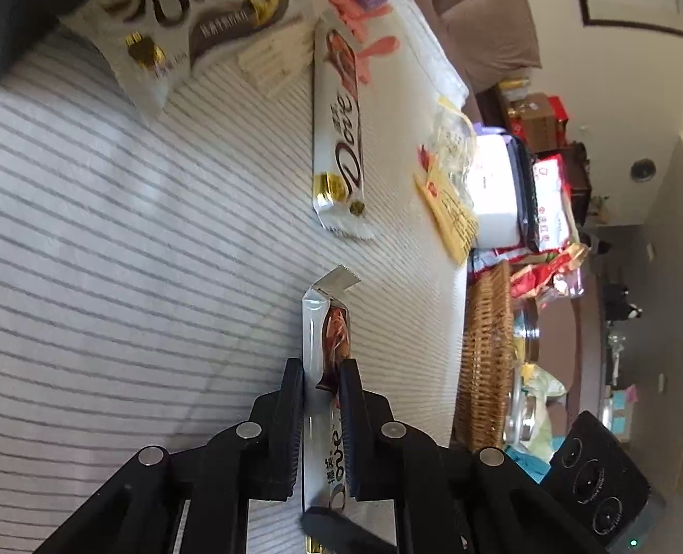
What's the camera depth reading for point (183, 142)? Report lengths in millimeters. 67 millimeters.
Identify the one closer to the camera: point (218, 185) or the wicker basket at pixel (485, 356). Point (218, 185).
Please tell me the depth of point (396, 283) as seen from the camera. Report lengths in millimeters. 176 millimeters.
